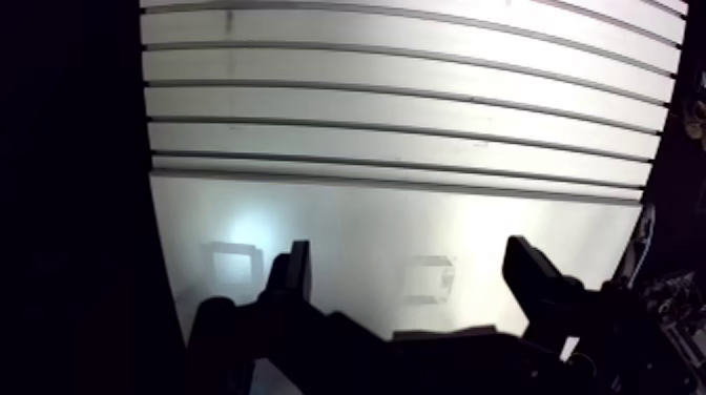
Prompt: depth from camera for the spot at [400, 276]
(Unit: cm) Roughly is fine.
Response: 62 cm.

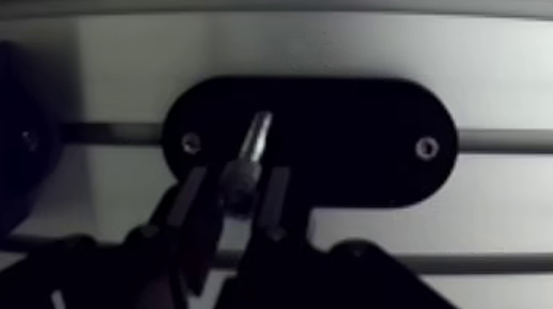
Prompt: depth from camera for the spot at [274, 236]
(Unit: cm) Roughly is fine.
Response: 14 cm.

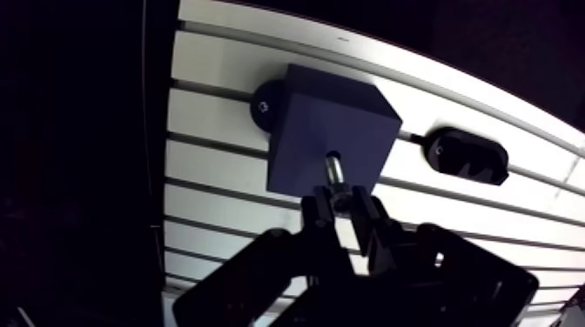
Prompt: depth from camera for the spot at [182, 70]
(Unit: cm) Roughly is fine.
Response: 26 cm.

